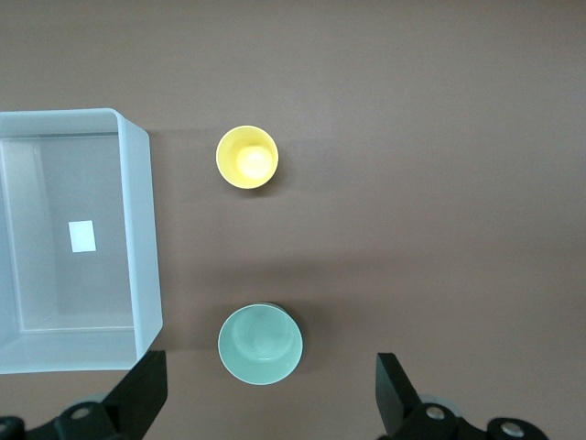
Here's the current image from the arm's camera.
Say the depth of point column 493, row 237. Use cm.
Roughly 53.0 centimetres
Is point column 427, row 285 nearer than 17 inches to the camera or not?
No
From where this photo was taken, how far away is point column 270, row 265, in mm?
Roughly 533 millimetres
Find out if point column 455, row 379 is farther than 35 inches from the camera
No
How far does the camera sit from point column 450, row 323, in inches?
Roughly 21.4 inches
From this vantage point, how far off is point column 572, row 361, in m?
Roughly 0.553 metres
